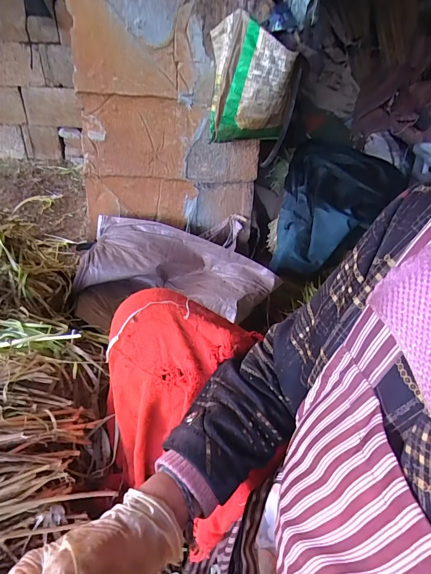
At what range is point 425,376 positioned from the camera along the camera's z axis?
16.9 centimetres

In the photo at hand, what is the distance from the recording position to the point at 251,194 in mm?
1020

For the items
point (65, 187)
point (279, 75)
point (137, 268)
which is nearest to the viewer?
point (279, 75)

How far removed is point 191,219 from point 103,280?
32.0 centimetres

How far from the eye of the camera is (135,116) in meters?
0.853

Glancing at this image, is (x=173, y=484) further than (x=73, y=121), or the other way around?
(x=73, y=121)

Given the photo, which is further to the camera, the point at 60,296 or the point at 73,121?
the point at 73,121

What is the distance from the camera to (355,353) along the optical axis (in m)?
0.226

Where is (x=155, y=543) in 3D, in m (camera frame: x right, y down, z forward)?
(-0.046, 0.196, 0.270)

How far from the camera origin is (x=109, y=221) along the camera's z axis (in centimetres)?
88.8

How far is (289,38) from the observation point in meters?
0.735

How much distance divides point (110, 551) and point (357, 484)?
177 mm

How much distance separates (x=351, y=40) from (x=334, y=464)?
2.721 m

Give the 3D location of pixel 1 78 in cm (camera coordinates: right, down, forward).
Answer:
(-103.5, -100.6, 179.1)

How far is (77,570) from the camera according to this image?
22.9cm

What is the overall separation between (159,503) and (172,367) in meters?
0.167

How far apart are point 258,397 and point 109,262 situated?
58.1cm

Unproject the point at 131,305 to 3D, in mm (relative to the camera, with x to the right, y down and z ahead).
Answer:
(-112, 24, 480)

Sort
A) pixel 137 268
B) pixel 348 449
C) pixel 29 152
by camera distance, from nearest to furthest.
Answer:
pixel 348 449, pixel 137 268, pixel 29 152

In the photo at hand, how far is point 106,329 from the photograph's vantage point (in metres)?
0.749

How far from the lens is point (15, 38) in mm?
1652

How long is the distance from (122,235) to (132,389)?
0.503 meters

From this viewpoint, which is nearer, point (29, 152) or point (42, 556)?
point (42, 556)
